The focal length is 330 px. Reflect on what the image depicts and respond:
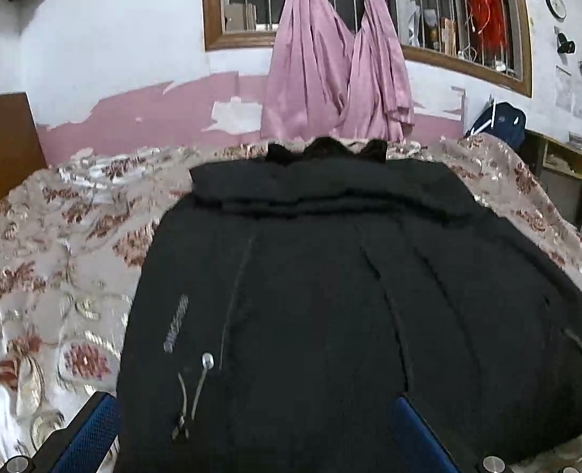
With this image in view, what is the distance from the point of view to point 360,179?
1.456ft

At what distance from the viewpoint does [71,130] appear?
1.25 meters

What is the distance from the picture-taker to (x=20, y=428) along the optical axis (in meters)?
0.14

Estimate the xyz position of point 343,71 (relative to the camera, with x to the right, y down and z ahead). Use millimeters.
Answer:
(238, -724, 1287)

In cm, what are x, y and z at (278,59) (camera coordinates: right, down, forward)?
(-3.1, -76.5, 126.4)

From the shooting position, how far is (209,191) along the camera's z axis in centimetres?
44.4

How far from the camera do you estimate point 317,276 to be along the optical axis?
1.003ft

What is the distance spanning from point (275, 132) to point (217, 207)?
3.433ft

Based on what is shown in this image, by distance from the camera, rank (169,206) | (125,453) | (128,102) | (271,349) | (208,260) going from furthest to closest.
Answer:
(128,102), (169,206), (208,260), (271,349), (125,453)

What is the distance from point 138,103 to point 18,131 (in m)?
0.55

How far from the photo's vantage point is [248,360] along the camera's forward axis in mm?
217

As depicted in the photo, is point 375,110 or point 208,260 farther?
point 375,110

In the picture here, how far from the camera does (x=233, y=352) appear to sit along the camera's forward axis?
221 millimetres

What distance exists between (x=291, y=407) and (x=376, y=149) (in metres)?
0.53

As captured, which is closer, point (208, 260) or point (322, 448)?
point (322, 448)

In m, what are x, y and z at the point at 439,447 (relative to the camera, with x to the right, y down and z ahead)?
(0.043, 0.054, 0.070)

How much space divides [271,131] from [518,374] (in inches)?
52.66

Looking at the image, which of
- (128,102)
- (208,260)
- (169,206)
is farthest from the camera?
(128,102)

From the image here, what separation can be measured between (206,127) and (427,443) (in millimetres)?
1469

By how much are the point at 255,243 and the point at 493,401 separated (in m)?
0.28

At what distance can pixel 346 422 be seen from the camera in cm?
18.7

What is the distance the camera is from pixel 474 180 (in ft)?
3.65
